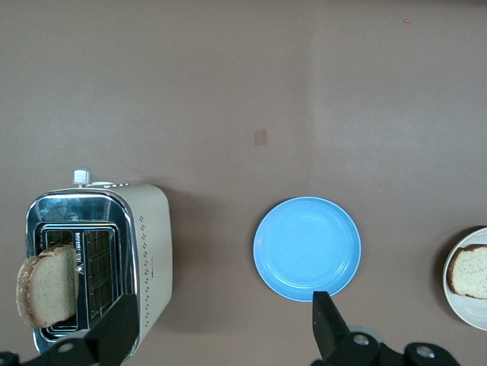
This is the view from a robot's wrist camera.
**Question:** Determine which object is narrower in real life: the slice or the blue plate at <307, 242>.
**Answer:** slice

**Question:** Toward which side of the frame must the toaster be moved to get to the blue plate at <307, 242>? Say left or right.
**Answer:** right

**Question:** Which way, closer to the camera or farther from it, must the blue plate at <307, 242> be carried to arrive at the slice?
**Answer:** closer

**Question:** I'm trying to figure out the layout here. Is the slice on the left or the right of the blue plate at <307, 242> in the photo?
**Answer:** left

